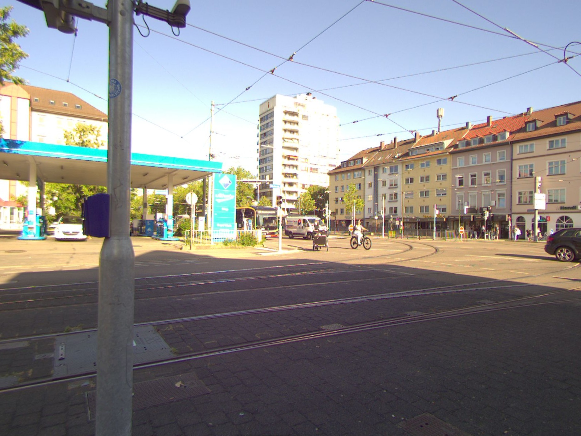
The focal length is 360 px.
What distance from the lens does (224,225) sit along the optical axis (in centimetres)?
1977

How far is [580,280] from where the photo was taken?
9.32 m

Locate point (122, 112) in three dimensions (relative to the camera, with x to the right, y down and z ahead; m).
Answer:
(-0.81, -0.49, 1.69)

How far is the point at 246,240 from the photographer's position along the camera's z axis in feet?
64.1

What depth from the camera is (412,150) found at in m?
72.2

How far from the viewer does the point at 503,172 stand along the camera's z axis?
57508 millimetres

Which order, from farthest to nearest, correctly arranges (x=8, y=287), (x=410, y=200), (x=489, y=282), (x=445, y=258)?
(x=410, y=200) → (x=445, y=258) → (x=489, y=282) → (x=8, y=287)

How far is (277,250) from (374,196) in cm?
6480

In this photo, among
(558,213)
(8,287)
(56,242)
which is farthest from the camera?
(558,213)

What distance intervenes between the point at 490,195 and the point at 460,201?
489 centimetres

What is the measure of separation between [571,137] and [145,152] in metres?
55.2

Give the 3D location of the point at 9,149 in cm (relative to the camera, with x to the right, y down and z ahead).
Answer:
(-1443, -337, 1770)

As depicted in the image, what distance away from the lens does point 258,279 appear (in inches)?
325

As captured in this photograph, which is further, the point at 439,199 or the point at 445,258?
the point at 439,199

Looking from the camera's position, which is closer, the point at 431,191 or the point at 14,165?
the point at 14,165

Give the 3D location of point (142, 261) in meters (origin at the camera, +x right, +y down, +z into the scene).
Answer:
(-5.31, 1.49, 12.52)

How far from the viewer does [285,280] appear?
8189mm

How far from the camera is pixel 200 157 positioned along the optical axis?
76.1ft

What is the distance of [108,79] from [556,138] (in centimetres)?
6375

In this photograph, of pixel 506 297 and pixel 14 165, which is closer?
pixel 506 297

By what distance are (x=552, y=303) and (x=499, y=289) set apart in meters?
1.27

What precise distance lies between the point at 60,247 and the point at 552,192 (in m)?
60.1

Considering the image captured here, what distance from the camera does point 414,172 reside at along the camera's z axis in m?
71.2
